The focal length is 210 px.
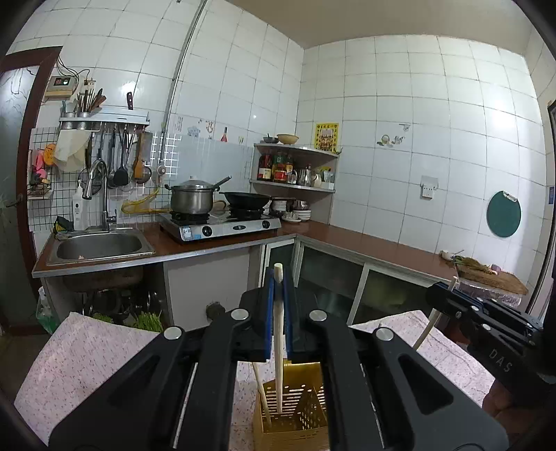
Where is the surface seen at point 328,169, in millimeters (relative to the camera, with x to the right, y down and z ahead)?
(458, -472, 1878)

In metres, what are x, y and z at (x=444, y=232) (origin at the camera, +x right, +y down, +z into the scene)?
(1.284, 0.087, 1.285)

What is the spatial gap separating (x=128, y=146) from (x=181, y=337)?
1330mm

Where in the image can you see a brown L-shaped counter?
[347, 240]

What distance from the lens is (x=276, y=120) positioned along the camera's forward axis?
1932mm

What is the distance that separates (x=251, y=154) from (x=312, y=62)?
4.468 feet

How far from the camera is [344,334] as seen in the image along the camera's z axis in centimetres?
6.6

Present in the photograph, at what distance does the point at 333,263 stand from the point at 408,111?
1393 millimetres

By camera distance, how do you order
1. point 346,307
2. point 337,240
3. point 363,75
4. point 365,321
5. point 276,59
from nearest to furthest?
1. point 365,321
2. point 346,307
3. point 337,240
4. point 363,75
5. point 276,59

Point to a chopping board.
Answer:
[489,277]

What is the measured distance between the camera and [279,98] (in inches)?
73.95

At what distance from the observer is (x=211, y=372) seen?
0.160 feet

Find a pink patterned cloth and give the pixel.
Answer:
(86, 364)

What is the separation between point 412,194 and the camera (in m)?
1.451

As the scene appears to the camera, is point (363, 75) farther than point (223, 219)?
Yes

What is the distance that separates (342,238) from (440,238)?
0.819 m

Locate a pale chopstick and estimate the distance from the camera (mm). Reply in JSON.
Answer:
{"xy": [278, 347], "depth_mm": 113}

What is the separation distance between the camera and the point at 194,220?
3.601 ft

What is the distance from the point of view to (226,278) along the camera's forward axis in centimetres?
119.9

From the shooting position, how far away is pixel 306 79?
1992 millimetres

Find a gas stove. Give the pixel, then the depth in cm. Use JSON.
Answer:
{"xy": [222, 225], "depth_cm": 111.7}

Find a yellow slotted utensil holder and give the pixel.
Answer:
(295,406)

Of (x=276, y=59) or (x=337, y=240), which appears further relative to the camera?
(x=276, y=59)
